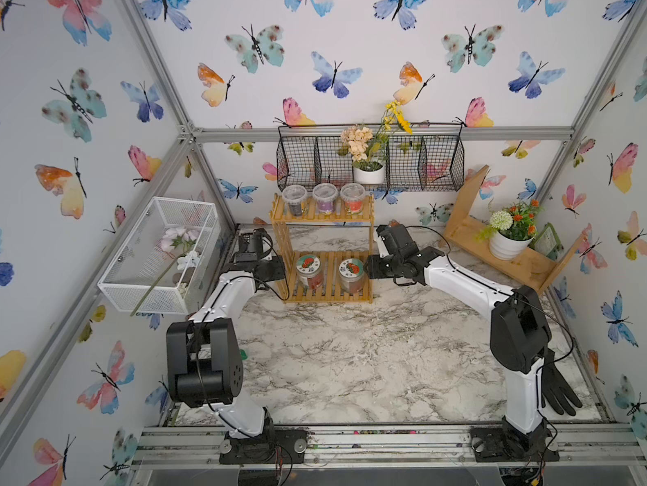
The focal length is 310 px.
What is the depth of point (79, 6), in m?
0.620
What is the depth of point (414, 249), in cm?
73.8
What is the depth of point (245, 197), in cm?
116.4
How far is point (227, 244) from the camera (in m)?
1.237
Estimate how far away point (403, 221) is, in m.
1.231
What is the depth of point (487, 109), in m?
0.926
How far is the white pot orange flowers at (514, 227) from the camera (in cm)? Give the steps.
Opposite edges: (498, 211), (531, 243)
Actual size ≈ 14.0 cm
Apparent size = √((531 - 498)² + (243 - 211)²) = 46 px
Distance = focal length · actual size / apparent size = 310 · 14.0 / 46 = 94.3 cm
